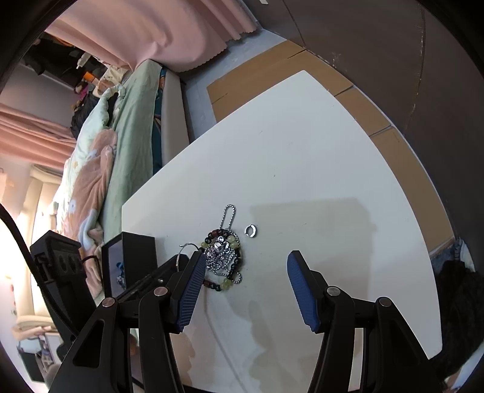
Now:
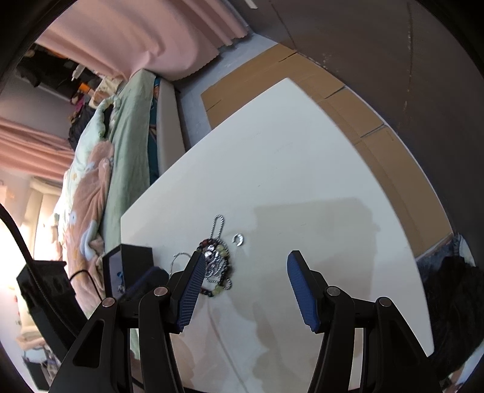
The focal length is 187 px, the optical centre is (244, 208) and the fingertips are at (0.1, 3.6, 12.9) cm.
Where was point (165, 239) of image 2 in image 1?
[169, 230]
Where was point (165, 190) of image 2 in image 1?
[169, 180]
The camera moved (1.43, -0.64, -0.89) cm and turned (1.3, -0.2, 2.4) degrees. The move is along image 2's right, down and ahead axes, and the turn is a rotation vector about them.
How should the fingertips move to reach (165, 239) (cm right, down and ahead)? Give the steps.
In image 1: (169, 230)
Lens distortion: small
Corrected for the turn = (169, 230) rotated by (-1.3, 0.2, -2.4) degrees = (171, 237)
Shift in x = 171 - 165 = 6 px, too small to triangulate
Depth: about 25.9 cm
Right of the camera: about -11.8 cm
Down from the camera: about 4.6 cm
Offset = (right, down, depth) - fingertips = (-11.8, 4.6, 25.9) - (0.1, 3.6, 12.9) = (-11.9, 1.0, 13.0) cm
Between the fingers? no
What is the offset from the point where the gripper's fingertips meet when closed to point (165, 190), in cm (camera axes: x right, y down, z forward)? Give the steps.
In image 1: (169, 180)
Lens distortion: small
Corrected for the turn = (169, 180) rotated by (-1.3, 0.2, -2.4) degrees = (169, 187)
Shift in x = 169 - 165 = 4 px, too small to triangulate
Depth: about 28.5 cm
Right of the camera: about -12.9 cm
Down from the camera: about -2.9 cm
Offset = (right, down, depth) - fingertips = (-12.9, -2.9, 28.5) - (0.1, 3.6, 12.9) = (-13.0, -6.5, 15.6) cm
Between the fingers? no
